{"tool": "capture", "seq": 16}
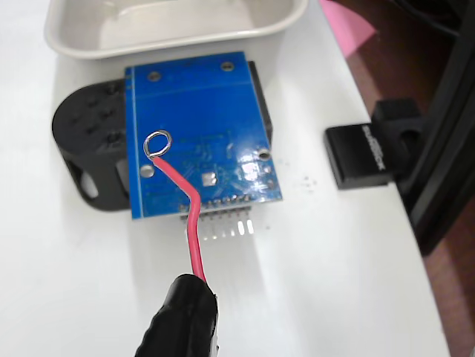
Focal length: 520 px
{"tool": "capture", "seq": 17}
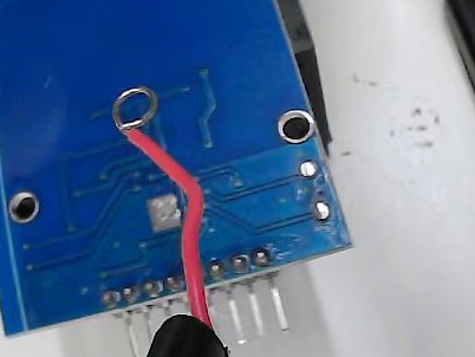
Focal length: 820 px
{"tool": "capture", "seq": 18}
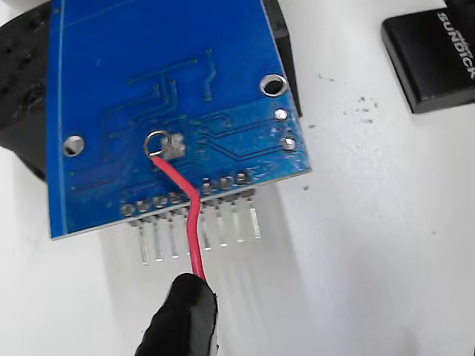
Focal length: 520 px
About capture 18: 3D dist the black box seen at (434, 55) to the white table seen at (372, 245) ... 99 mm.
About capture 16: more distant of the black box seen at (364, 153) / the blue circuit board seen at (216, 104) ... The black box.
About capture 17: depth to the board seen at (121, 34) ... 217 mm.
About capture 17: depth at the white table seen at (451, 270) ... 253 mm.
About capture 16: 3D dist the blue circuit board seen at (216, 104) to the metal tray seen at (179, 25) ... 194 mm.
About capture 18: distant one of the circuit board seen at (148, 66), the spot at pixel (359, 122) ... The spot at pixel (359, 122).
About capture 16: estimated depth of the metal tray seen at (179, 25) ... 493 mm.
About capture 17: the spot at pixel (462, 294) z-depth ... 249 mm.
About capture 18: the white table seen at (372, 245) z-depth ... 216 mm.
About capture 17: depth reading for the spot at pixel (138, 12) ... 218 mm.
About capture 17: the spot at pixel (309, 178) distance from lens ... 192 mm.
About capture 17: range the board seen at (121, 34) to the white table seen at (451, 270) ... 126 mm.
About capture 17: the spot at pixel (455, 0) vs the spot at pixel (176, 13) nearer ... The spot at pixel (176, 13).
